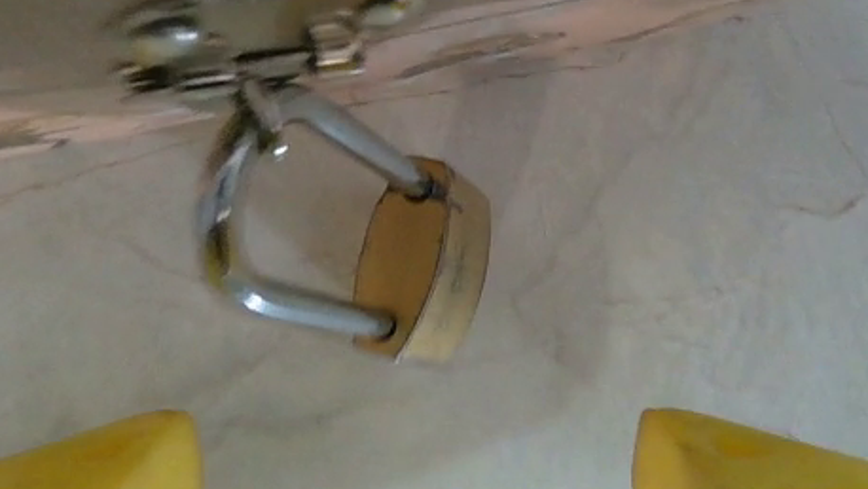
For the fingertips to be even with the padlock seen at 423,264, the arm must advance 0.9 inches.
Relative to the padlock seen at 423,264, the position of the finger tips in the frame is lower.
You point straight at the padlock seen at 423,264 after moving 0.0 inches to the right and 0.5 inches up.
